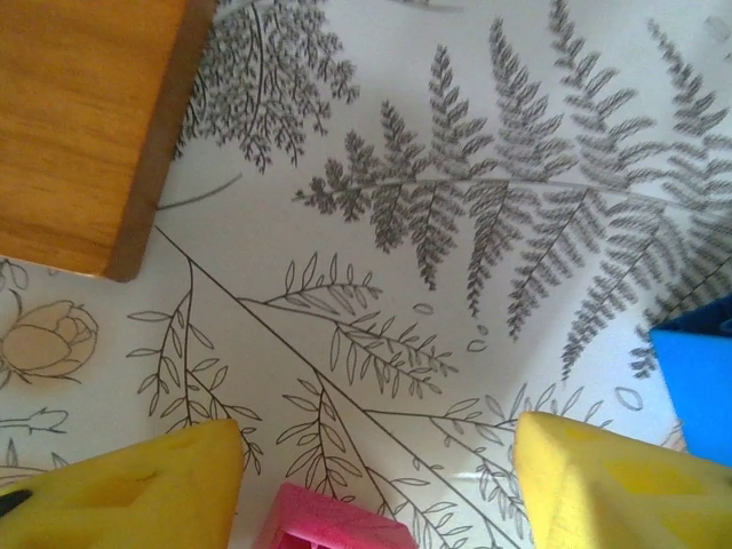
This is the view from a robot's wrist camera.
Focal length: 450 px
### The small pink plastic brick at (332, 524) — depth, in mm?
Around 97 mm.

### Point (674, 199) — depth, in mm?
Around 124 mm.

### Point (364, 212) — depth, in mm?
Around 109 mm.

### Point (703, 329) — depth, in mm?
Around 120 mm.

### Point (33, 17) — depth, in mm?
Around 82 mm.

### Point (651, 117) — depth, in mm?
Around 124 mm.

